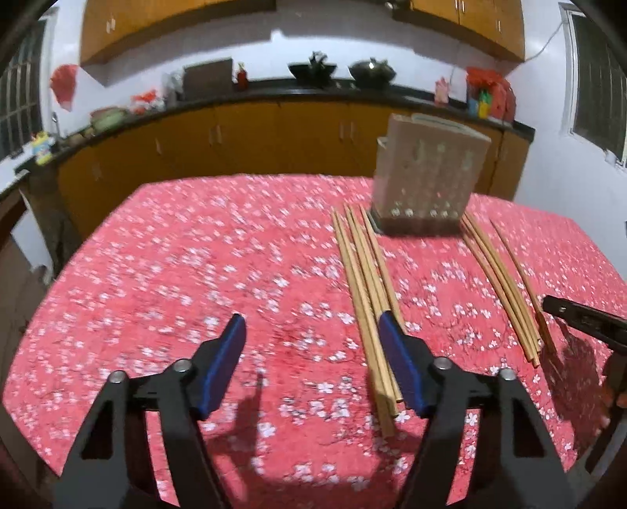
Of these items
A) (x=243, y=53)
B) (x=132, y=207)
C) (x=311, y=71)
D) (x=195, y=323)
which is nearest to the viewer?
(x=195, y=323)

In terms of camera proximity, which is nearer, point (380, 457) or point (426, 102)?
point (380, 457)

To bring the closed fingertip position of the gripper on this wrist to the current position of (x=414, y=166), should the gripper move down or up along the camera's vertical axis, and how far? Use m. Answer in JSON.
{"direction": "up", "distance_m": 0.129}

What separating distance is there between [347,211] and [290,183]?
12.5 centimetres

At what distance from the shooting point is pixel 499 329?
0.175m

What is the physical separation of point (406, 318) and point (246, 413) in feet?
0.482

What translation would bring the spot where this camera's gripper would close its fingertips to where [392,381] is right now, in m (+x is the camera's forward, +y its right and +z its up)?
(0.016, 0.056, -0.054)

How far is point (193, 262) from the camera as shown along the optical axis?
23.9cm

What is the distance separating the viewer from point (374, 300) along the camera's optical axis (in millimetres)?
203

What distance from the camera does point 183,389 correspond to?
0.195 feet

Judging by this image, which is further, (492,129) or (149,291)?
(492,129)

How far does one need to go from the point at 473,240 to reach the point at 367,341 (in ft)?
0.771

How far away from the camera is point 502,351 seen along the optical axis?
0.156 m

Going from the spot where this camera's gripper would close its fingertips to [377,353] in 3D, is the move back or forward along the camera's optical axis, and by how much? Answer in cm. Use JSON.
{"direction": "forward", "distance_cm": 3.2}

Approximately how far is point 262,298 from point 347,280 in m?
0.079

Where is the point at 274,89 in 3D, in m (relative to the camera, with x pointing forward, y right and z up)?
(1.199, -0.234, 0.988)

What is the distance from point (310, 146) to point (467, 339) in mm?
1315

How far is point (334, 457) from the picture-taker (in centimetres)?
10.8

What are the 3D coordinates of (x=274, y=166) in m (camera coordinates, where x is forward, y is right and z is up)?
(1.352, -0.229, 0.515)

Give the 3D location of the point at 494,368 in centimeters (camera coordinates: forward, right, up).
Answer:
(14.5, 15.4, -9.7)

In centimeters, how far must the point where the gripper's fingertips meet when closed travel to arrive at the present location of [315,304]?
7.4

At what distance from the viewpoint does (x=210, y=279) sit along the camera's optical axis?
0.221 m

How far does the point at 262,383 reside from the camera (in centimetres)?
14.7

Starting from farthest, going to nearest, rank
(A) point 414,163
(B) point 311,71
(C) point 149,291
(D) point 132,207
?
(B) point 311,71 → (D) point 132,207 → (A) point 414,163 → (C) point 149,291

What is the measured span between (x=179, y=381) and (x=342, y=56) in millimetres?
1988

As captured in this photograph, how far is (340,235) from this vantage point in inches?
11.04

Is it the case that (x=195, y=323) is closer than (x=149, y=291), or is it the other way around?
(x=195, y=323)
